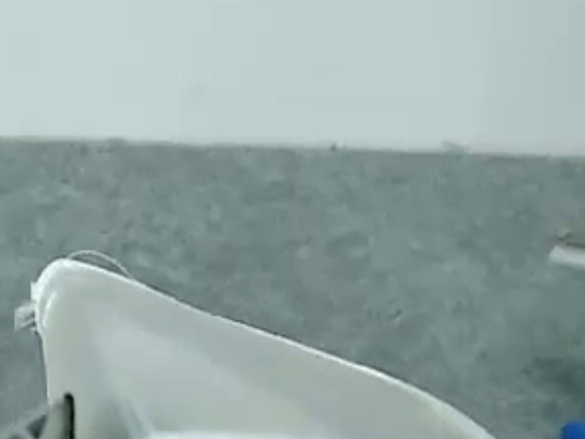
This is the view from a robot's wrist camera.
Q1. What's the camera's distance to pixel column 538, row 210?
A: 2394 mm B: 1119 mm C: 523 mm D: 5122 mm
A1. C

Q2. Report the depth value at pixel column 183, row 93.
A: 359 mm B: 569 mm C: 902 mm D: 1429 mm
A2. B

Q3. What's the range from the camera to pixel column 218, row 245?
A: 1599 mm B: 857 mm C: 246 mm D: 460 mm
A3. D

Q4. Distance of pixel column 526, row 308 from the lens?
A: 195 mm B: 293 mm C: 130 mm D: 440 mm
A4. D

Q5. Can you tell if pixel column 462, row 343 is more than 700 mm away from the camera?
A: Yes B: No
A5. B

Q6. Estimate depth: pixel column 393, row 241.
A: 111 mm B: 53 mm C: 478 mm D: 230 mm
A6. C

